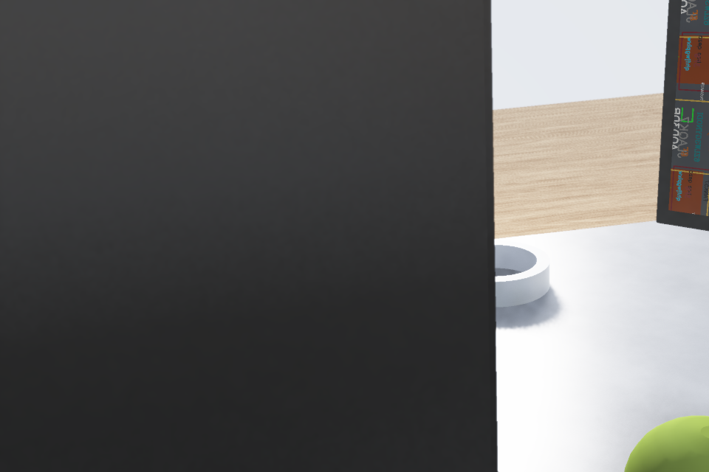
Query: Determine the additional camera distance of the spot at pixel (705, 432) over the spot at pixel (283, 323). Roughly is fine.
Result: The gap is 6 inches.
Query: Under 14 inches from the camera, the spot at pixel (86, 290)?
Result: Yes.
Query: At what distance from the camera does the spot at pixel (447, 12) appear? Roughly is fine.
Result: 8 inches or so.
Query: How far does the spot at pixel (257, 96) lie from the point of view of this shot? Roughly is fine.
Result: The camera is 8 inches from the spot at pixel (257, 96).
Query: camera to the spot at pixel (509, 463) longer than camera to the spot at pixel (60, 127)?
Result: Yes.
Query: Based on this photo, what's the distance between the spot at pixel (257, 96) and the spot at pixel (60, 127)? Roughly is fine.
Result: It's about 2 inches.
